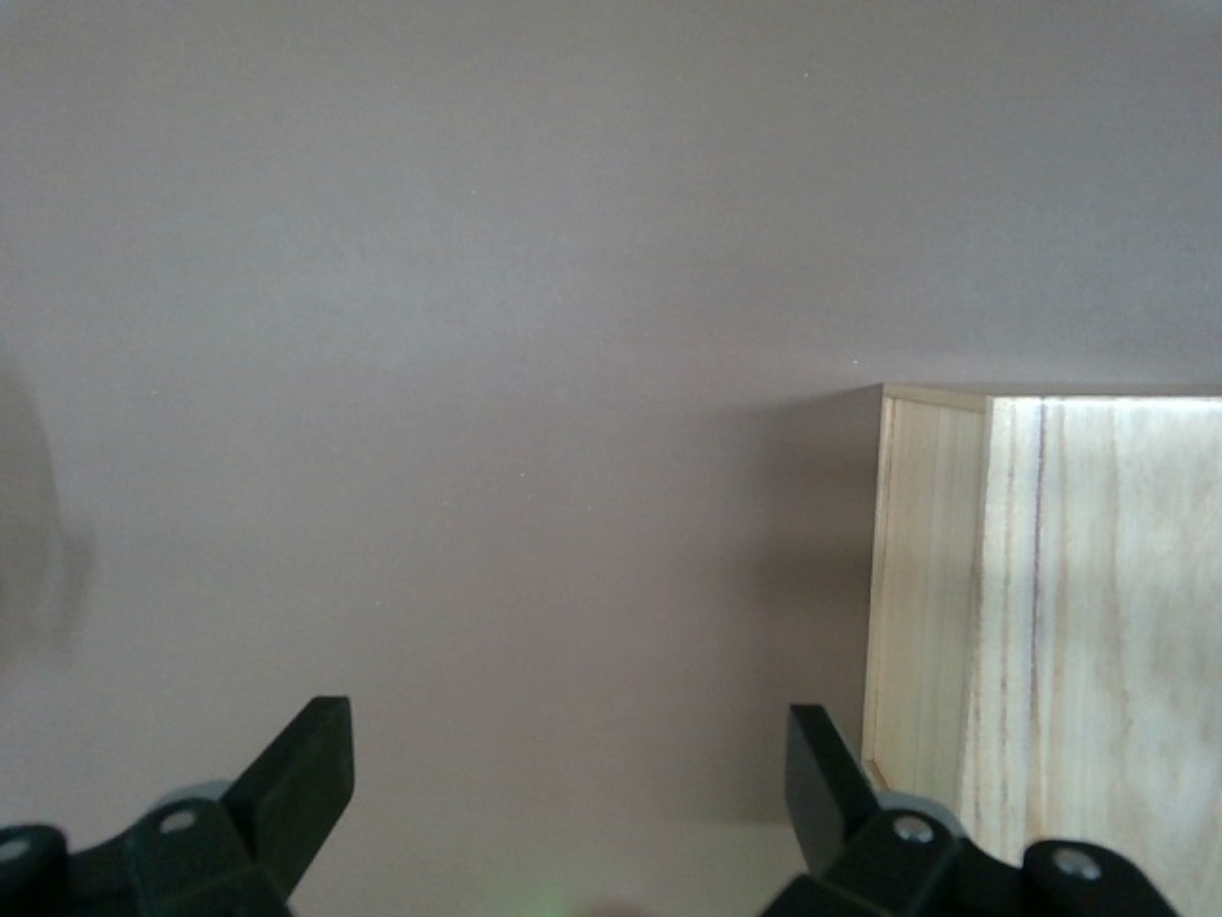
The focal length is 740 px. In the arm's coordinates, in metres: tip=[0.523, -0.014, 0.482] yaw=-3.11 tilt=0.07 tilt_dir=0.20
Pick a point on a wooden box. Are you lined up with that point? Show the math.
Wooden box: pixel (1045, 669)
Where the gripper would land: (641, 481)
Error right in the image ≈ 0.244 m
Error up in the image ≈ -0.091 m
Image right, in the arm's axes = (cos(yaw), sin(yaw)) = (cos(-3.11), sin(-3.11)) = (-1.000, -0.032)
Image up, in the arm's axes = (-sin(yaw), cos(yaw)) = (0.032, -1.000)
Move = error right × image right + error up × image up = 0.244 × (-1.000, -0.032) + (-0.091) × (0.032, -1.000) = (-0.247, 0.083) m
Target = tip + move = (0.523, -0.014) + (-0.247, 0.083) = (0.276, 0.069) m
Distance to move = √((-0.247)² + 0.083²) = 0.261 m
Lined up (within 0.02 m)? 0.261 ≥ 0.02, so no
